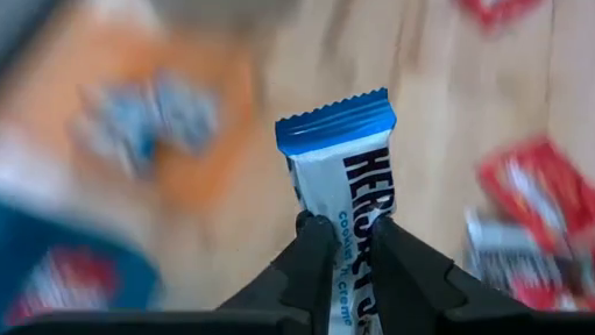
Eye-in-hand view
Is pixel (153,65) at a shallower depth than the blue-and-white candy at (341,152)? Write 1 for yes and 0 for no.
0
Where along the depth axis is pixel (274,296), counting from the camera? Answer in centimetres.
about 6.3 cm
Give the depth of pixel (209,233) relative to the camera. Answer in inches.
about 12.2 in
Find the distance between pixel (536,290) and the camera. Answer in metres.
about 0.248 m
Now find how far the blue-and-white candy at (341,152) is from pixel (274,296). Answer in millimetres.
about 43 mm
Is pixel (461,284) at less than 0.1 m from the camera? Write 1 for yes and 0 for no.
1
